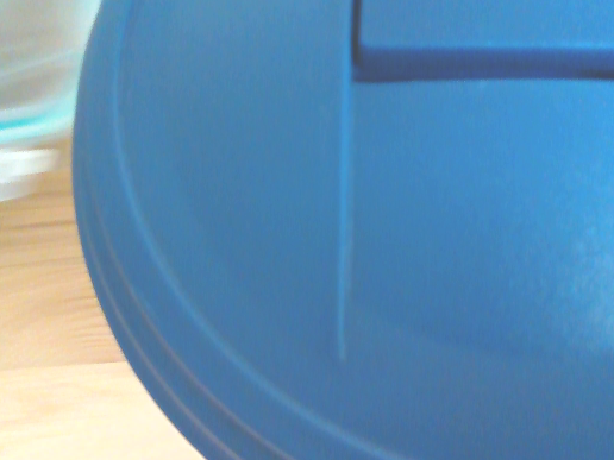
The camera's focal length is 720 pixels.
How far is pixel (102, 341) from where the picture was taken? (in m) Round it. around 0.33 meters
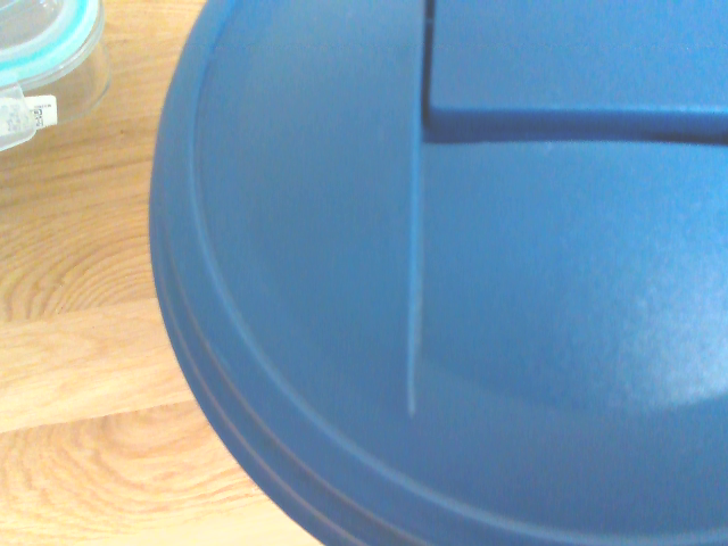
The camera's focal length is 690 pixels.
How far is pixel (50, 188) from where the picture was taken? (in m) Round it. around 0.34 meters
